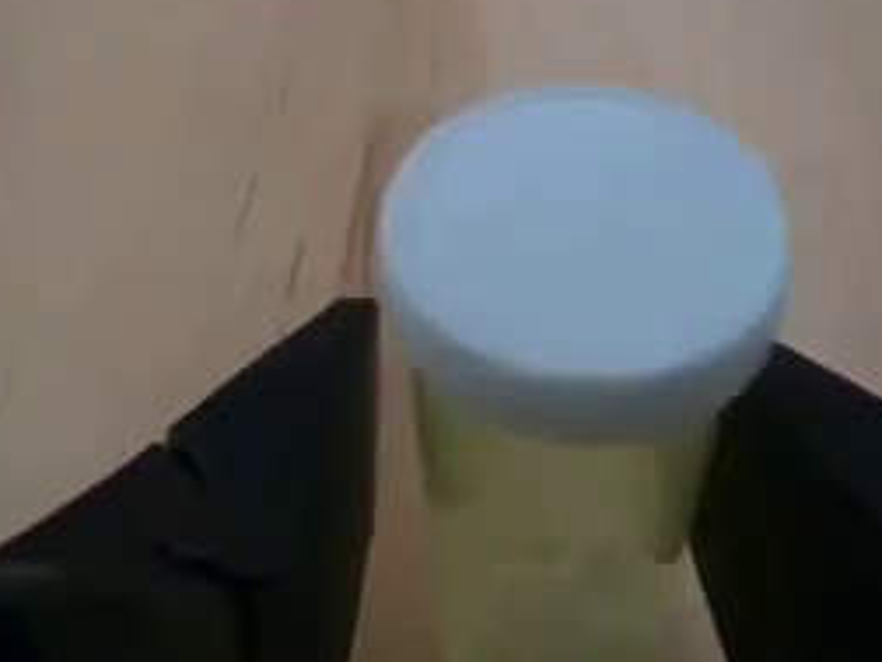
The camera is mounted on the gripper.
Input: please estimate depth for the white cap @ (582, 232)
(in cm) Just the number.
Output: 7.9
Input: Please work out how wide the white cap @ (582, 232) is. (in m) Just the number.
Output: 0.027
